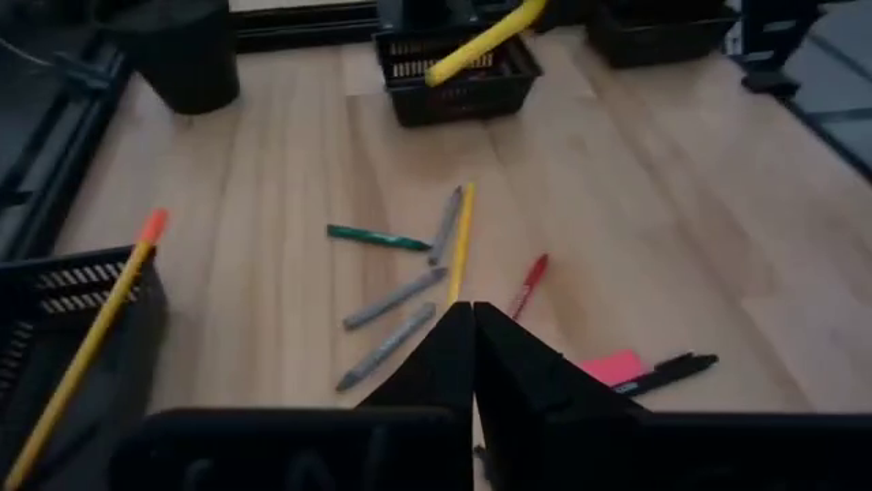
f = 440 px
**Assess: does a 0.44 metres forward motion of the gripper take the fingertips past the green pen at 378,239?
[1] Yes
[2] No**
1

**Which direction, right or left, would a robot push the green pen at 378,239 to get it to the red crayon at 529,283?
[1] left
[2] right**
2

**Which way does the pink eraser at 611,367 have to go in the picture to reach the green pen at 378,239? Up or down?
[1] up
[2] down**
1

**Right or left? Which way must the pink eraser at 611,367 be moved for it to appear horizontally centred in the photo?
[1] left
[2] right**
1

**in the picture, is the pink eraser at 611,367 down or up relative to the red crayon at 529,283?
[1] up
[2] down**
2

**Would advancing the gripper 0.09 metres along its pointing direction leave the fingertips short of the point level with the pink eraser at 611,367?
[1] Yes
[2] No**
1

